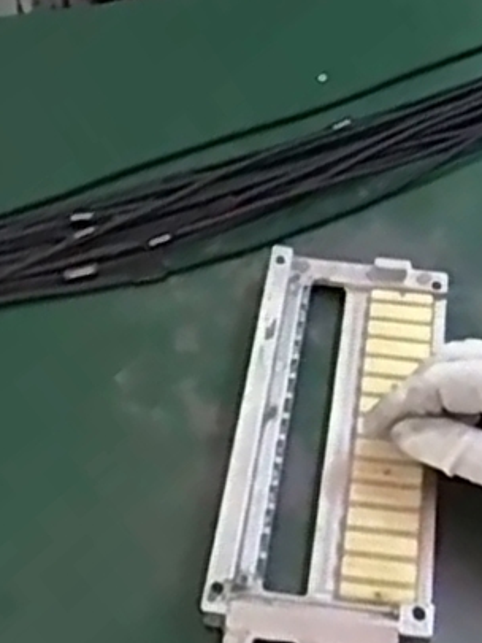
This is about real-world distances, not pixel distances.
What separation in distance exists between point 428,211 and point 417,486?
0.567 ft

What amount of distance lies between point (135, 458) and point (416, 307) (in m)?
0.167

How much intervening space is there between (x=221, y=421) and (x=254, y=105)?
1.149 ft

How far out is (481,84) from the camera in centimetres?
69.6

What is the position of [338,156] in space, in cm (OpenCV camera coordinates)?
(6.1, -10.2, 65.9)

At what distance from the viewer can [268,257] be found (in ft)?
1.988

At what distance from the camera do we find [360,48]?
32.32 inches

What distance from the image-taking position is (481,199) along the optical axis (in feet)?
2.046

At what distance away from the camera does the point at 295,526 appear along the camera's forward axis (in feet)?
1.717

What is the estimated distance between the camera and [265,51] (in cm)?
81.4

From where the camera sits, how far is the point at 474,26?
0.829 meters

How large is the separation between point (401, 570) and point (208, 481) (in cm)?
10.3

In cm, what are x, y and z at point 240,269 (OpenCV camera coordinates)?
(0.0, -3.0, 61.3)

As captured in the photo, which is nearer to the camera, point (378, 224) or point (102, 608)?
point (102, 608)

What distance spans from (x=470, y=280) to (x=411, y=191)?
72mm

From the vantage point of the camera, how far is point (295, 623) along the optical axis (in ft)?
1.603

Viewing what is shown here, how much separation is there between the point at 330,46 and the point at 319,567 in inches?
17.56

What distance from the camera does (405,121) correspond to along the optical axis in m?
0.679

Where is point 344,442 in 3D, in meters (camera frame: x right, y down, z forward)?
(0.052, 0.058, 0.543)
